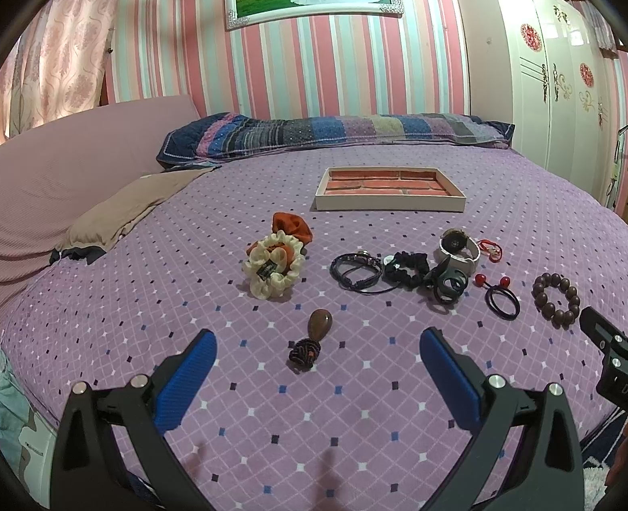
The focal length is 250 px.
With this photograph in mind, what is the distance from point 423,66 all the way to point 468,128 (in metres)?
0.72

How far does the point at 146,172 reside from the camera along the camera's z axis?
110.8cm

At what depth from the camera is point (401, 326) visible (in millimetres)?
253

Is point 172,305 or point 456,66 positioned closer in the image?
point 172,305

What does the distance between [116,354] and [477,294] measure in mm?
487

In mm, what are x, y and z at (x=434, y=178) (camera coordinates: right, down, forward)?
(361, -230, 654)

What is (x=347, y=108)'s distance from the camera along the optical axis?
1.66 m

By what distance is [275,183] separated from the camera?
758 millimetres

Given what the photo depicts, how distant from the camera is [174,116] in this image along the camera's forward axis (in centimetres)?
136.1

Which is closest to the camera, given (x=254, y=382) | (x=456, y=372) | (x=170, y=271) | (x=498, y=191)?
(x=456, y=372)

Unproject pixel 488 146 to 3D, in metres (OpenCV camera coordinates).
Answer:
(1.081, -0.679, 1.142)

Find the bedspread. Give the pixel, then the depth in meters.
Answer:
(356, 414), 0.185 meters

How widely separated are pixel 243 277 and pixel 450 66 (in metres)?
2.21

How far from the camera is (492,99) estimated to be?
1160 mm

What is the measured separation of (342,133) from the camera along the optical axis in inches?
46.69

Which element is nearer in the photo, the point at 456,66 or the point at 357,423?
the point at 357,423

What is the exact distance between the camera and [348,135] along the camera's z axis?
1.18 meters

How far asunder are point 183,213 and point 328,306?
1.826ft
